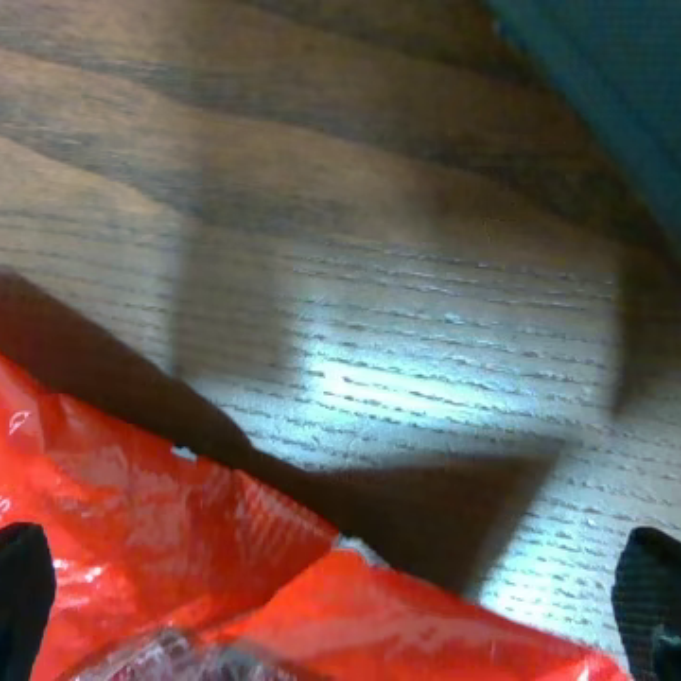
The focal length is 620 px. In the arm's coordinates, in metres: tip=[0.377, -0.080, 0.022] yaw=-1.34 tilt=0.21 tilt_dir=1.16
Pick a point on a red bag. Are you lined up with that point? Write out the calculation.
Red bag: at (207, 576)
Where the gripper would land: (349, 456)
Error right in the picture ≈ -0.023 m
Error up in the picture ≈ -0.014 m
Picture right, in the arm's axes = (cos(yaw), sin(yaw)) = (cos(-1.34), sin(-1.34)) = (0.229, -0.973)
Picture up, in the arm's axes = (-sin(yaw), cos(yaw)) = (0.973, 0.229)
Move = error right × picture right + error up × picture up = -0.023 × (0.229, -0.973) + (-0.014) × (0.973, 0.229) = (-0.019, 0.019) m
New position = tip + move = (0.377, -0.080) + (-0.019, 0.019) = (0.358, -0.061) m
Distance to move = √((-0.019)² + 0.019²) = 0.027 m
Lined up (within 0.02 m)? 0.027 ≥ 0.02, so no
